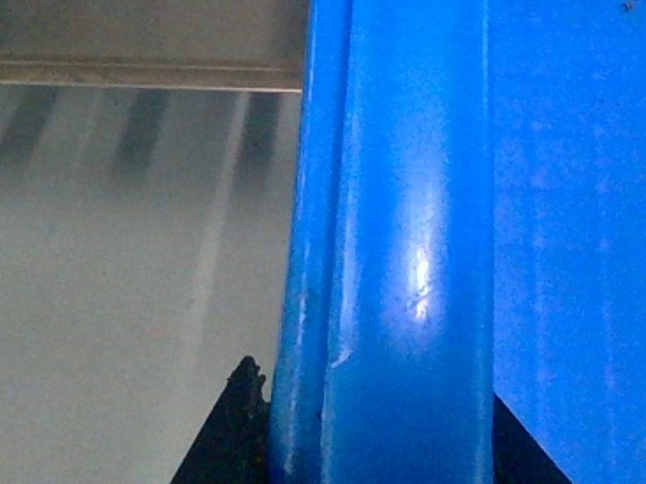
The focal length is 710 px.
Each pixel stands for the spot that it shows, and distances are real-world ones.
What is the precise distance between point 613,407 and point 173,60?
1.603 feet

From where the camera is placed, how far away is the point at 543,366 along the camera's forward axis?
0.735 feet

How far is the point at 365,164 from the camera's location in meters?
0.07

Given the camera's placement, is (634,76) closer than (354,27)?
No

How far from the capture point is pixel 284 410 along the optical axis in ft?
0.25

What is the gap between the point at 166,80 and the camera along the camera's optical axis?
62.1 cm

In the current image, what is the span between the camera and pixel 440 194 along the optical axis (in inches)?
2.87

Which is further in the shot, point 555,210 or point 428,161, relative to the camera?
point 555,210

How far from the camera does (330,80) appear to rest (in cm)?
8.1

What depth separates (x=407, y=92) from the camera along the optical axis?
2.98 inches

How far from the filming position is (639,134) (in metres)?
0.25

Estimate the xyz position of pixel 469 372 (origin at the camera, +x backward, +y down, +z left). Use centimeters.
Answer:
(-6.8, 1.2, -1.4)

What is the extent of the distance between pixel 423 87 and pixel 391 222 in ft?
0.05

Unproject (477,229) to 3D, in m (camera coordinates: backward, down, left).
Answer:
(-0.072, -0.001, -0.016)

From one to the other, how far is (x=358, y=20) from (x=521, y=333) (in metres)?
0.17

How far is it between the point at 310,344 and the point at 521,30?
22.2 cm

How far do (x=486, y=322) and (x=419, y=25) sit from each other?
3.3 centimetres

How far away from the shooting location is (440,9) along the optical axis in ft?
0.26

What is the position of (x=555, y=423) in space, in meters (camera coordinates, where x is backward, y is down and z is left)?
(-0.217, 0.055, -0.070)

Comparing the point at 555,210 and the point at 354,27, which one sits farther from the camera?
the point at 555,210
